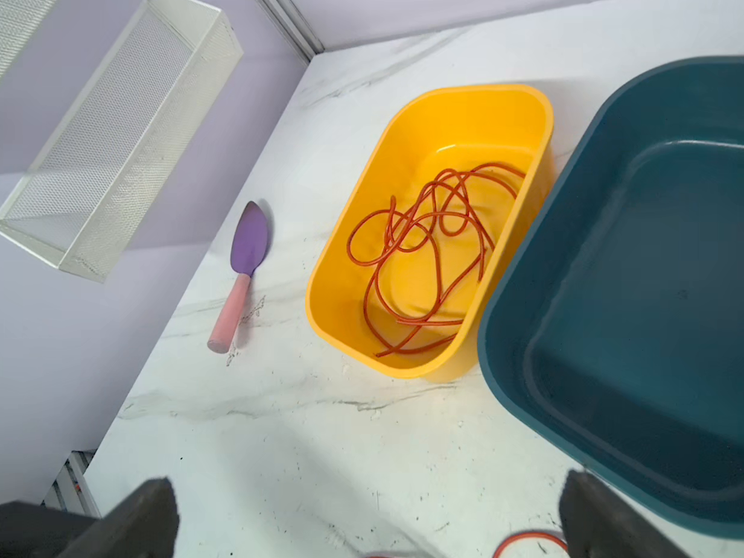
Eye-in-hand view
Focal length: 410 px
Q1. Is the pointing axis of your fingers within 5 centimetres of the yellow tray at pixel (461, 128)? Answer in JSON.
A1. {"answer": false}

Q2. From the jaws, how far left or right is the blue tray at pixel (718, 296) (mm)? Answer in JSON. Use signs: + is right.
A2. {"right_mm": 224}

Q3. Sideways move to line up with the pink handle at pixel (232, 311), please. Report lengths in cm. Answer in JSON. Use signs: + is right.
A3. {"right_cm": -15.4}

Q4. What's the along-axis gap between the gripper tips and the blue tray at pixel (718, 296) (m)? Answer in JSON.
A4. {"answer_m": 0.153}

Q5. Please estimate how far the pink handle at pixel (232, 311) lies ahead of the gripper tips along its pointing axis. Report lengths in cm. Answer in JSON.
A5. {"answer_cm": 35.3}

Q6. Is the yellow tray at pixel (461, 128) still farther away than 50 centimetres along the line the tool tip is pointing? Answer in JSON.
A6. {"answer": false}

